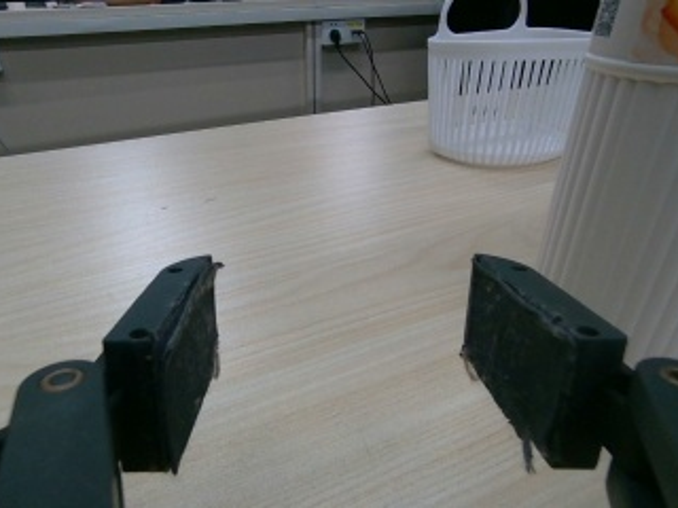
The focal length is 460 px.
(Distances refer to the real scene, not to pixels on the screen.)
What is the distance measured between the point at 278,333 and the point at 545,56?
0.948ft

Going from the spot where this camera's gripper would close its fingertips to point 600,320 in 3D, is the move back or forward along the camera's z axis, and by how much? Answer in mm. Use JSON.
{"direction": "back", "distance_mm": 38}

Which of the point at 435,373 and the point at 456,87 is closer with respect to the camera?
the point at 435,373

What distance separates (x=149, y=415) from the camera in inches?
2.70

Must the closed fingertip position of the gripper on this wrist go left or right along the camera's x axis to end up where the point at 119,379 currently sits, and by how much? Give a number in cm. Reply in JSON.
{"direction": "left", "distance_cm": 3.5}

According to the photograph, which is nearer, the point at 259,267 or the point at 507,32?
the point at 259,267

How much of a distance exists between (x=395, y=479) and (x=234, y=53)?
5.337 ft

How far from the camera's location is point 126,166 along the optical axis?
0.411m

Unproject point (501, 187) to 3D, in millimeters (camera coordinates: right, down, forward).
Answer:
(126, -52, 370)

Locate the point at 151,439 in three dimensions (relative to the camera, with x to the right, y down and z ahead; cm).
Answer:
(-2.9, 2.9, 7.0)

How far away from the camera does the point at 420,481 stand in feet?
0.498

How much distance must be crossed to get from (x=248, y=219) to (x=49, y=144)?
140.0cm

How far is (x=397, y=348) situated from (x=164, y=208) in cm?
21.4

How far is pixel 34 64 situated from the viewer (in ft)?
4.181

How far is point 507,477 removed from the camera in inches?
6.07

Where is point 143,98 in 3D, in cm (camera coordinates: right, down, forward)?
(-64.2, -50.9, 145.8)

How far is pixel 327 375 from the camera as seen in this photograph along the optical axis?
19.1cm

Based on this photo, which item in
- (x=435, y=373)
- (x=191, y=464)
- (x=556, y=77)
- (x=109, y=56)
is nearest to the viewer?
(x=191, y=464)

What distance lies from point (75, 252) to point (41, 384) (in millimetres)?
245

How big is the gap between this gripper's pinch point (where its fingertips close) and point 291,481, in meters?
0.078

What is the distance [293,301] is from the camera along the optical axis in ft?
0.771

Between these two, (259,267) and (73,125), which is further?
(73,125)

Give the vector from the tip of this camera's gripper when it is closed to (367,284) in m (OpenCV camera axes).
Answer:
(0.013, 0.009, 0.136)

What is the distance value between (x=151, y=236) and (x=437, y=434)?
21.8cm

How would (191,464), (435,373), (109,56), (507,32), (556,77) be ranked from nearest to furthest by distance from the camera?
(191,464), (435,373), (556,77), (507,32), (109,56)

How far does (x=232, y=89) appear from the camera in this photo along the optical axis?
1591 millimetres

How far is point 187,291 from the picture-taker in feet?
0.279
